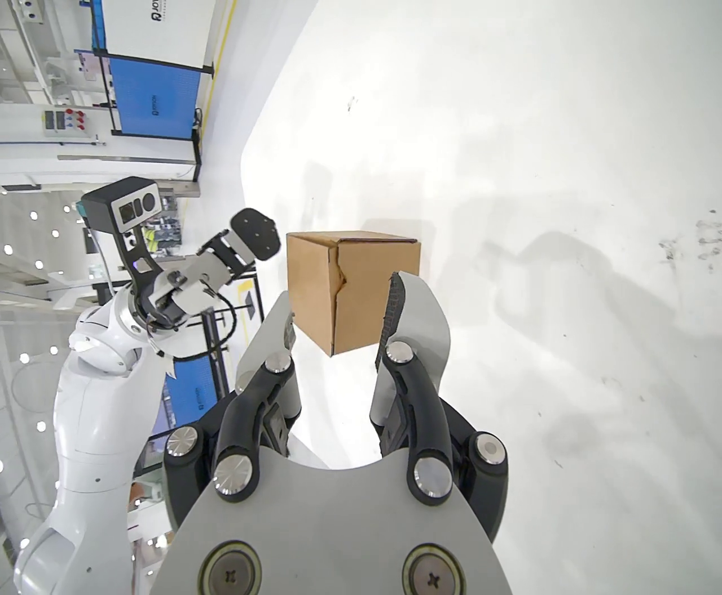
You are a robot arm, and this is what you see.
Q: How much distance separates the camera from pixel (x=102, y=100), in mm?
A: 3172 mm.
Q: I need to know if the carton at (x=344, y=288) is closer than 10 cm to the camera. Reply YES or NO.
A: NO
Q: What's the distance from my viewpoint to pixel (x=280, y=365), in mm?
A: Somewhere near 84 mm.
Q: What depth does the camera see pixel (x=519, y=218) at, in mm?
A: Somewhere near 153 mm.
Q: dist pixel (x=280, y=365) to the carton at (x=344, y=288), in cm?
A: About 10.8 cm, straight-line.
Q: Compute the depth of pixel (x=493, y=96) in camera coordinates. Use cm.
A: Roughly 15.1 cm.
